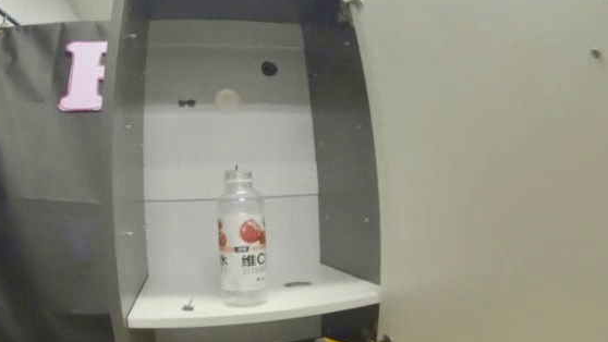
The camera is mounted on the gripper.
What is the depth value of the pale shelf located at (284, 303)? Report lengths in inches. 18.9 in.
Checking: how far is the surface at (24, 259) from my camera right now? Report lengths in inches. 32.8 in.
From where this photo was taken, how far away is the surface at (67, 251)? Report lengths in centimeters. 91.4 cm.
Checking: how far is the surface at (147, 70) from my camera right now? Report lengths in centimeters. 68.1 cm.
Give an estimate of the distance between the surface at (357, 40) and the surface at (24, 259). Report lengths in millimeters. 1186 mm.
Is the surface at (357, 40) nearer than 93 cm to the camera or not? Yes.
